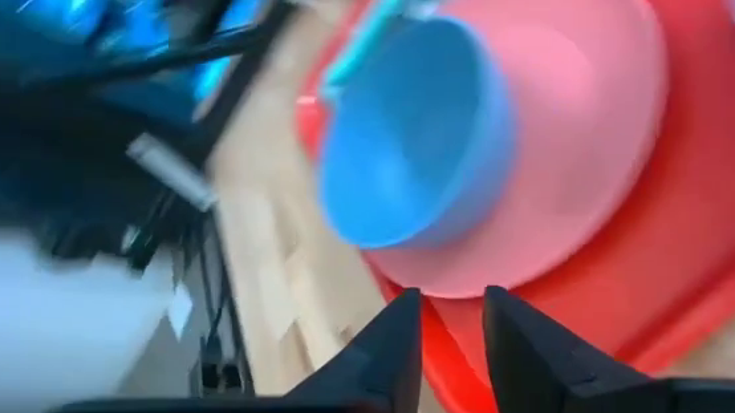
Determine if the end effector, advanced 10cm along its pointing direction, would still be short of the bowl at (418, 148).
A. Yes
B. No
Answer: A
